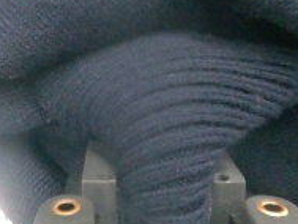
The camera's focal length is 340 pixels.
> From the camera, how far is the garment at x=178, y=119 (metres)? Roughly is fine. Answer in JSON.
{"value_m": 0.08}
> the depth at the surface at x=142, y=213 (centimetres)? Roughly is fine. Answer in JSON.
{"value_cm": 8}
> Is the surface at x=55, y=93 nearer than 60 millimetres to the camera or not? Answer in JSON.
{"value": false}
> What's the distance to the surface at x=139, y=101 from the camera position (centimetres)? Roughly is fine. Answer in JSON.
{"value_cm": 8}
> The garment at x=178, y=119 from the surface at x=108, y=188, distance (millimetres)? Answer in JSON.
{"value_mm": 23}
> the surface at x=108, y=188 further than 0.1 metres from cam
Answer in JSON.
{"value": false}
